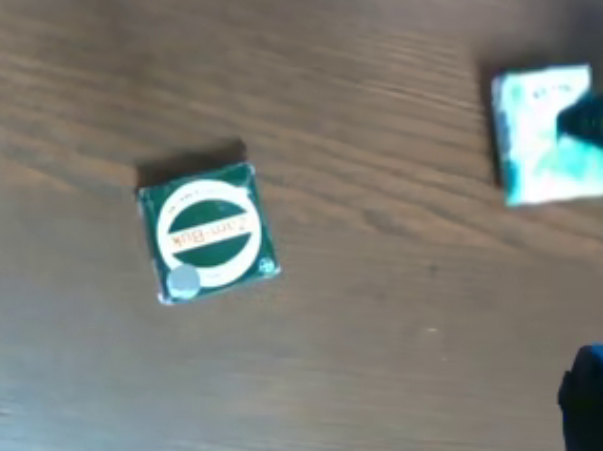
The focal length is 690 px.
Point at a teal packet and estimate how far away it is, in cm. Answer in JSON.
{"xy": [209, 239], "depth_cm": 36.2}
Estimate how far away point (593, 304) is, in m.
0.434
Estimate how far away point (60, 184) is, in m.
0.374
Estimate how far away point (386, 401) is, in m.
0.392
